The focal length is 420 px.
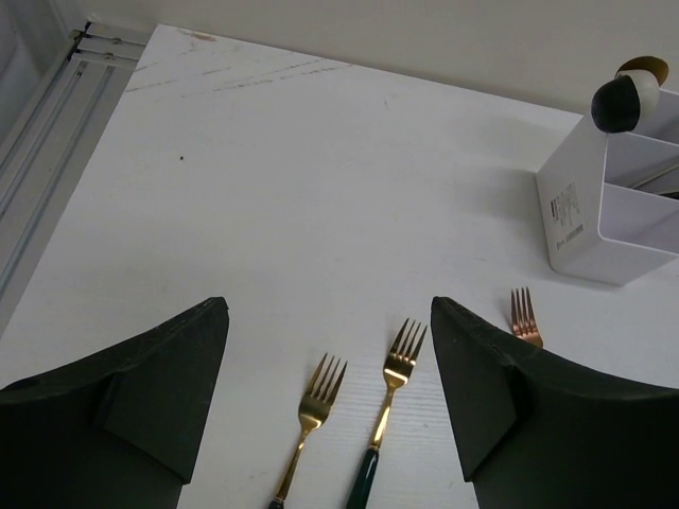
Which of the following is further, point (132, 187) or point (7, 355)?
point (132, 187)

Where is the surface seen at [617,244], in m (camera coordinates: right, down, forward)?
(0.250, -0.015, 0.374)

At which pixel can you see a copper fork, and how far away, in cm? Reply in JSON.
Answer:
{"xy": [522, 316], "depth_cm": 39.8}

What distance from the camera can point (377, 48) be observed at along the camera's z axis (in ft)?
1.72

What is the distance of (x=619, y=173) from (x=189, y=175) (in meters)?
0.43

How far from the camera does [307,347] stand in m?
0.34

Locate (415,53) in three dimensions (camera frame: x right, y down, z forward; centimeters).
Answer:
(9.3, -26.5, 52.9)

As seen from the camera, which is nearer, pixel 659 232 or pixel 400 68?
pixel 659 232

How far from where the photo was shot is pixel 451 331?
0.12m

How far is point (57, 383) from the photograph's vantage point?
7.4 centimetres

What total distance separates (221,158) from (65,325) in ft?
0.68

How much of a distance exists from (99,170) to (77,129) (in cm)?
7.8

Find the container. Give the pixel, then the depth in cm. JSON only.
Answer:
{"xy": [610, 211], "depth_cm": 40.6}

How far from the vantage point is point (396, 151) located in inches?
18.82

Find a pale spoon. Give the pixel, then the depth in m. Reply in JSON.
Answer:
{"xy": [648, 93], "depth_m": 0.354}

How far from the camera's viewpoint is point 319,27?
1.653 ft

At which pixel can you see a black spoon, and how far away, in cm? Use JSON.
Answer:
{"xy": [617, 103], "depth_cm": 35.4}

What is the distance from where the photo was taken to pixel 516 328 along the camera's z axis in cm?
39.1

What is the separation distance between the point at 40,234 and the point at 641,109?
53.6 cm

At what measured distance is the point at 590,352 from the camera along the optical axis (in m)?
0.40

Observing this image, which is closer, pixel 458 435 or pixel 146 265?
pixel 458 435
